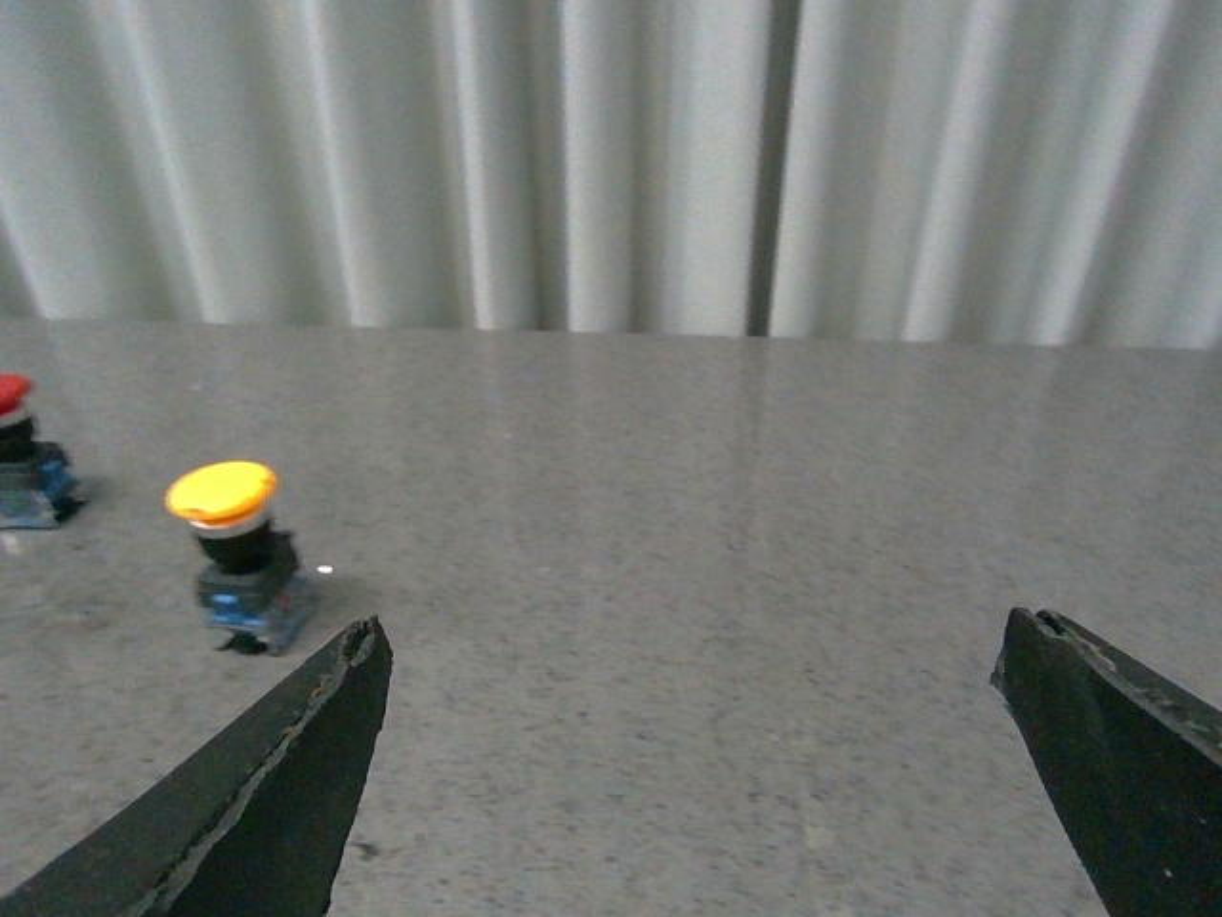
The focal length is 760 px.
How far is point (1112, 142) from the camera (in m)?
0.573
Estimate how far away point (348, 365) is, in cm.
59.8
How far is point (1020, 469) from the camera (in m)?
0.453
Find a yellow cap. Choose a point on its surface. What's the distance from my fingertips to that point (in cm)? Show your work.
Where the fingertips would meet: pixel (671, 638), depth ≈ 10.0 cm
Yellow cap: pixel (226, 491), depth ≈ 27.9 cm
Ahead = object depth - fingertip depth = 27.9 - 10.0 = 17.9 cm
Right of the fingertips ≈ -15.0 cm
Down from the fingertips ≈ -1.3 cm
Total distance = √(ahead² + right² + down²) = √(17.9² + (-15.0)² + (-1.3)²) = 23.4 cm
